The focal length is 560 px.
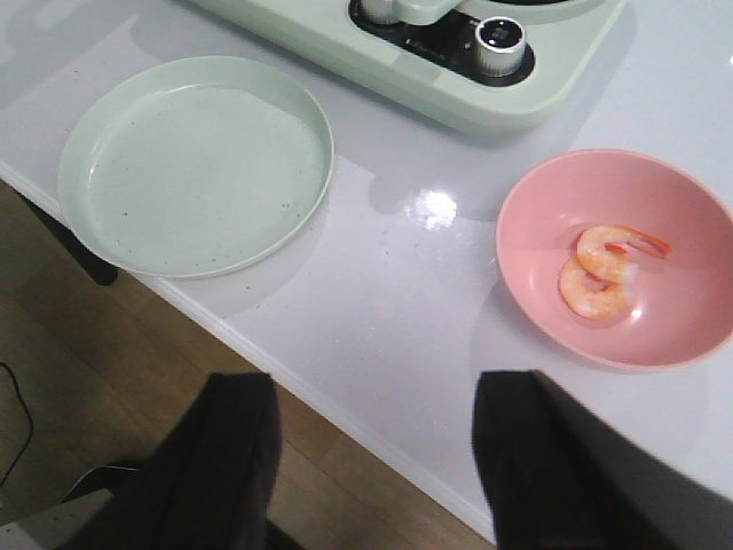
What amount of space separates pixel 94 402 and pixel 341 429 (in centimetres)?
99.7

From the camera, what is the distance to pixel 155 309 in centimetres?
122.9

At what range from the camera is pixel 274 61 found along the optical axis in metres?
0.457

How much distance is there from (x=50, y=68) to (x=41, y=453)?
916 millimetres

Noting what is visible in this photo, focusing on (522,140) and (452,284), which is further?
(522,140)

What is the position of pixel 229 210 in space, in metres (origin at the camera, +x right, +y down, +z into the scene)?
(-0.091, -0.035, 0.386)

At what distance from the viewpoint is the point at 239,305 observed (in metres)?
0.359

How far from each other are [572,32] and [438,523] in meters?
0.885

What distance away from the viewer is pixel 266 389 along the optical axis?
11.1cm

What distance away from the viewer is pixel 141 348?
3.917ft

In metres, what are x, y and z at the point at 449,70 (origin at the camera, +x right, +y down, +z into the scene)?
(0.056, -0.123, 0.365)

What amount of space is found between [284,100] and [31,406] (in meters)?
1.037

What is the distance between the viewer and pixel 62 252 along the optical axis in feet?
4.316

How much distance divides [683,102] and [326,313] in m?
0.313

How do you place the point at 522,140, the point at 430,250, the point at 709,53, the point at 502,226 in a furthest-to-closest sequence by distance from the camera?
1. the point at 709,53
2. the point at 522,140
3. the point at 430,250
4. the point at 502,226

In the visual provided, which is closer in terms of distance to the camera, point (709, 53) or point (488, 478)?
point (488, 478)

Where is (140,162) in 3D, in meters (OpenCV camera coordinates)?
(-0.160, -0.071, 0.408)

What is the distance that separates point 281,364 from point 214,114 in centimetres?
20.2

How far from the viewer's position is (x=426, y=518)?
1.017 metres

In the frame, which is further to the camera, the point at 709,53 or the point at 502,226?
the point at 709,53

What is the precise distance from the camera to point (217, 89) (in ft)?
1.429

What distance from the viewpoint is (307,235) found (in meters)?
0.381

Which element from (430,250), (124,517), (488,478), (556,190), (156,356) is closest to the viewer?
(124,517)
